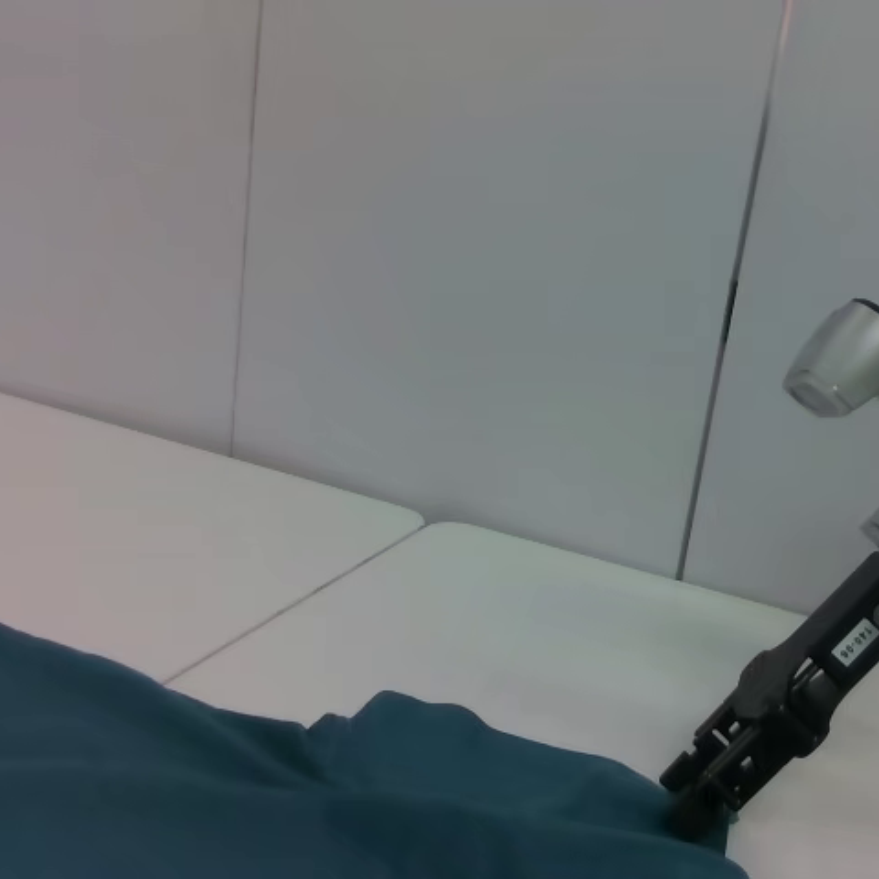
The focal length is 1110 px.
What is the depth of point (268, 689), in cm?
57.7
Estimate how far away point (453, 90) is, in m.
0.815
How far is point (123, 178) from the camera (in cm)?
92.4
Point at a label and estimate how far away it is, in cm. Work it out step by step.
Pixel: (863, 636)
Endpoints: (838, 661), (872, 625)
Apparent span = √((872 − 838)² + (661 − 625)²) = 50 px
True span ≈ 2.1 cm
Depth = focal length × true span ÷ apparent span = 1110 × 2.1 ÷ 50 = 46.6 cm
